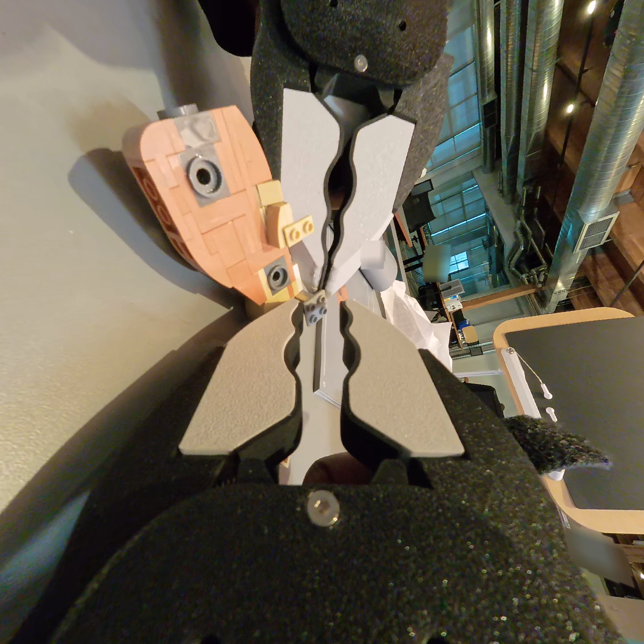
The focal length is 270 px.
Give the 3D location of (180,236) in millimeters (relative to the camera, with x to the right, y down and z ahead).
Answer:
(-48, -29, 91)

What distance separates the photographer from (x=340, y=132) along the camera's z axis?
0.406ft

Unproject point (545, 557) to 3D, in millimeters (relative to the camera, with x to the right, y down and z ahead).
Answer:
(39, 41, 47)

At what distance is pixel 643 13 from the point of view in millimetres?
1879

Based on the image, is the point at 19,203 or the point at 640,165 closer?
the point at 19,203

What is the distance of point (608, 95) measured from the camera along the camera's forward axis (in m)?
2.415

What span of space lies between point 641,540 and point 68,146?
6.845m

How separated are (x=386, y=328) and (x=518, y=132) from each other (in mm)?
6821

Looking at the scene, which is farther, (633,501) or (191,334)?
(633,501)

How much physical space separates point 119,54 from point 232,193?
95 mm

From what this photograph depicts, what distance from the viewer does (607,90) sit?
7.918 feet

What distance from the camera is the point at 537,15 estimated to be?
337.6 cm

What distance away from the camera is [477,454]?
63 millimetres

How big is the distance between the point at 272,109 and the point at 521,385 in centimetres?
54.5

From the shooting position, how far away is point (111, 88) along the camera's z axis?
0.112 meters

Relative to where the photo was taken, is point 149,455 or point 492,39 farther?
point 492,39

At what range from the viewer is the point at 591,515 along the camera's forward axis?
1.225 feet
